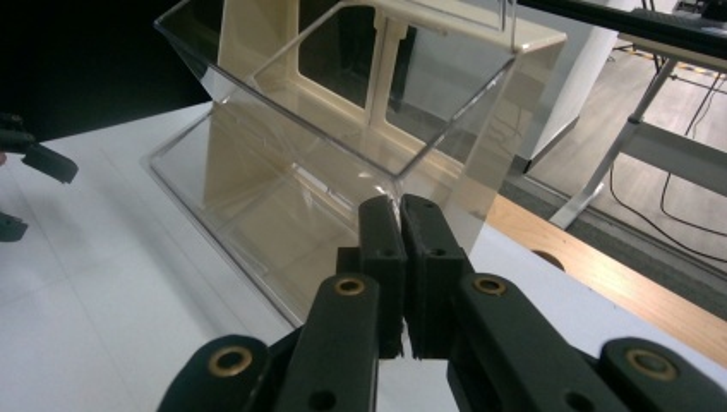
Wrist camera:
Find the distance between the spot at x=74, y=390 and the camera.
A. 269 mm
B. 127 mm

A

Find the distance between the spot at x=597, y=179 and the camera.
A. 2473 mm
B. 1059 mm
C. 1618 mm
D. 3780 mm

C

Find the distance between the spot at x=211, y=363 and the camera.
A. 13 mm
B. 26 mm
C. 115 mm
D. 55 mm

D

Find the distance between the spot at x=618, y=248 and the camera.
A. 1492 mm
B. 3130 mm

A

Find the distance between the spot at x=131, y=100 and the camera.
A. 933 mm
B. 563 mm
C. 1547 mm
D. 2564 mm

B

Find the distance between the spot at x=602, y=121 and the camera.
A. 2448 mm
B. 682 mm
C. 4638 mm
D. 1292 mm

A

